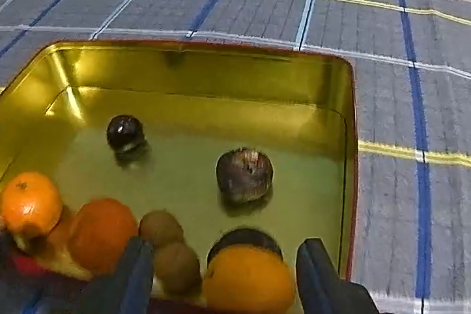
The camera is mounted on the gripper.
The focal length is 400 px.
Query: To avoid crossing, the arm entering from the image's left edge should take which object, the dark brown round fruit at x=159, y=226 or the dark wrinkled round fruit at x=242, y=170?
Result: the dark brown round fruit
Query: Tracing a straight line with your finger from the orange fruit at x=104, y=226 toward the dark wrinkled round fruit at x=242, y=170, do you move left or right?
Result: right
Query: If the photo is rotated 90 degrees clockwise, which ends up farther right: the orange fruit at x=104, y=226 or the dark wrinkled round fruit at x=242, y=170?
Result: the dark wrinkled round fruit
